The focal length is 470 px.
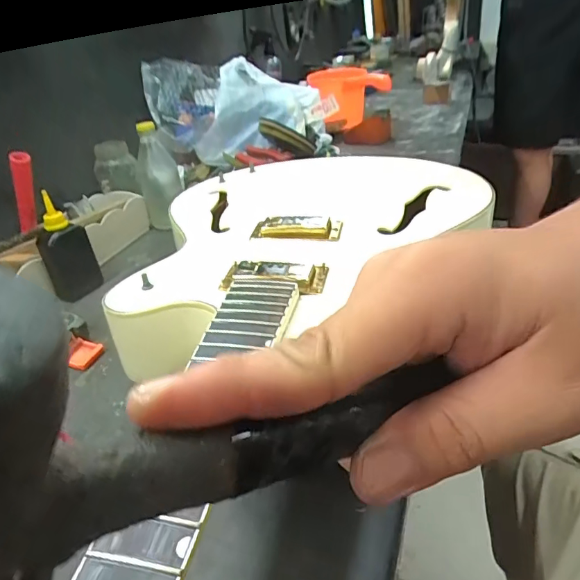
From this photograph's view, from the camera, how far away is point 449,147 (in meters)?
1.008

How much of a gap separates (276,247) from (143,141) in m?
0.393

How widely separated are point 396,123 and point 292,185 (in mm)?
623

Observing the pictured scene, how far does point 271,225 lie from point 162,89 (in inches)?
24.64

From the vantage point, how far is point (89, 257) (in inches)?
24.85

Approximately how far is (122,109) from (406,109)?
804mm

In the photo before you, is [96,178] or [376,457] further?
[96,178]

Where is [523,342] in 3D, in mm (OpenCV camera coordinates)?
(65, 15, 130)

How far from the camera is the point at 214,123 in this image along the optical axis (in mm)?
933

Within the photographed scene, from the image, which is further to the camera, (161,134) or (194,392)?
(161,134)

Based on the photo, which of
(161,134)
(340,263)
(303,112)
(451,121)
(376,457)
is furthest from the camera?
(451,121)

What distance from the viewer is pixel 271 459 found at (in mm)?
121

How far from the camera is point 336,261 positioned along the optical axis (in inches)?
18.90

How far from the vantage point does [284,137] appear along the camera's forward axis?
0.878 m

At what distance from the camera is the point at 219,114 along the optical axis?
0.921 meters

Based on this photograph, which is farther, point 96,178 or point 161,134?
point 161,134

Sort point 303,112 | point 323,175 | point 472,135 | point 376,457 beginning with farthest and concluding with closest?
point 472,135
point 303,112
point 323,175
point 376,457

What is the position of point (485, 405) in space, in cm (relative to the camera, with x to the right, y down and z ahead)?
(5.4, 3.2, 13.0)

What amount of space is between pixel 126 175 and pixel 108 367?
1.425 feet

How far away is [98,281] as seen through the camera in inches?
25.68

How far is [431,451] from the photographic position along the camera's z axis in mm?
130

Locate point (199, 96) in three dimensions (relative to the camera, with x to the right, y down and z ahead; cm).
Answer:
(-18.5, -39.7, 95.3)

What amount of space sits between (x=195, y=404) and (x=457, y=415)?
0.072m
